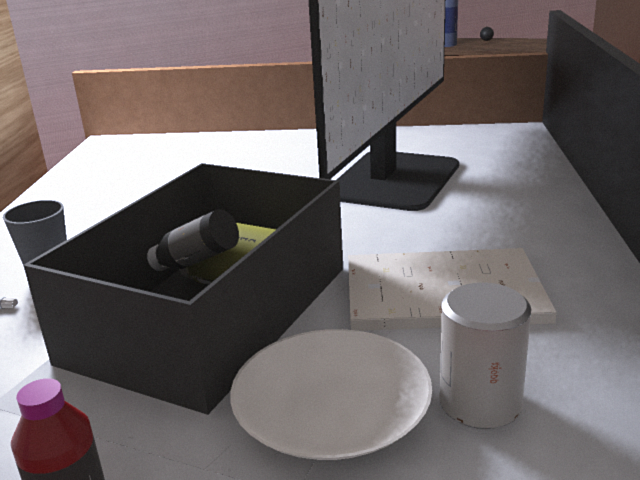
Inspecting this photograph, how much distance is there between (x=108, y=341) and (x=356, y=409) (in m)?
0.245

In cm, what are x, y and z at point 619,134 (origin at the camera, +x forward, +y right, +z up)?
(92.5, 39.6, 13.9)

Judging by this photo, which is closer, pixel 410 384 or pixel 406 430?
pixel 406 430

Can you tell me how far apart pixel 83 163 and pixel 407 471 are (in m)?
0.958

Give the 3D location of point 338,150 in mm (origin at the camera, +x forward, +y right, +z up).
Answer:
(908, 24, 116)

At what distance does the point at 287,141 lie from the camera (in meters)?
1.360

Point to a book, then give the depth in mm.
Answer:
[426,281], 820 mm

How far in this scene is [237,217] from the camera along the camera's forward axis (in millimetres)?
925

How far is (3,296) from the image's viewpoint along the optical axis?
87.4cm

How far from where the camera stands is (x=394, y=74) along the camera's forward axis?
1062 mm

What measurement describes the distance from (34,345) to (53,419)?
30.6 cm

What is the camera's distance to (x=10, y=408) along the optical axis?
675 millimetres

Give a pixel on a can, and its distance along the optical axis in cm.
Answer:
[484,354], 57.4 cm

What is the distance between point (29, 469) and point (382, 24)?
739mm

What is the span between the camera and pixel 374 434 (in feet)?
1.996

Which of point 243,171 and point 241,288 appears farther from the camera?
point 243,171

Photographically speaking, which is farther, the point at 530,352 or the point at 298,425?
the point at 530,352

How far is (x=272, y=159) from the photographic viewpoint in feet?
4.172

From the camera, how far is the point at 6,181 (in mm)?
1363
